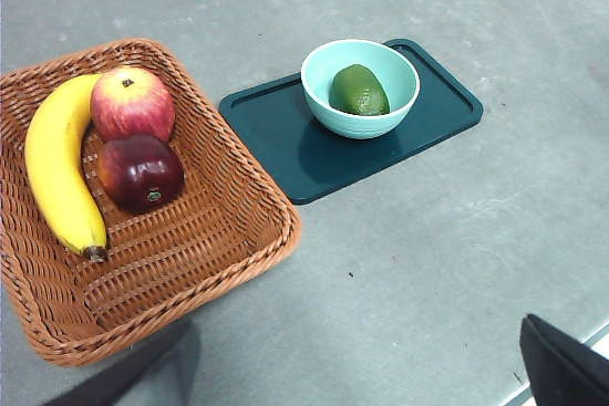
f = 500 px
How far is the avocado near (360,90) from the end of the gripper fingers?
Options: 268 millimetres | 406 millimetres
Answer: 406 millimetres
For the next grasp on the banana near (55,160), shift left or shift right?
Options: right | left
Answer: left
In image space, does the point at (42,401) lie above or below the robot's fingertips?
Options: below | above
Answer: below
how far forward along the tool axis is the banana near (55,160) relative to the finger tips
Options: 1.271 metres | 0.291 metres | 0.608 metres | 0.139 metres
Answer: 0.291 metres
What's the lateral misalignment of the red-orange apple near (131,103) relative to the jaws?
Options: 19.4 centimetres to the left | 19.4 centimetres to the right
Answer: 19.4 centimetres to the left
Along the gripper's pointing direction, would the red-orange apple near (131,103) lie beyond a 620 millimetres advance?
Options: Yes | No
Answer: No
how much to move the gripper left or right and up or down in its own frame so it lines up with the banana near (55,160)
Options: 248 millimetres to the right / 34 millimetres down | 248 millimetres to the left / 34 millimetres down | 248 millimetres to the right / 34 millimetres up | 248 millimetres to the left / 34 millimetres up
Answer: 248 millimetres to the left / 34 millimetres down
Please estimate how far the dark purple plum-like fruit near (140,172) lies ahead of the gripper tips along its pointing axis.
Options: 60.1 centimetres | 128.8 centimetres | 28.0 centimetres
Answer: 28.0 centimetres
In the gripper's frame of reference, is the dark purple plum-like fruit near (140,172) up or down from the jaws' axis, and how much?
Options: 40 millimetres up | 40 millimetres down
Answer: 40 millimetres down
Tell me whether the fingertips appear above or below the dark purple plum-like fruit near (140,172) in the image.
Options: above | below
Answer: below
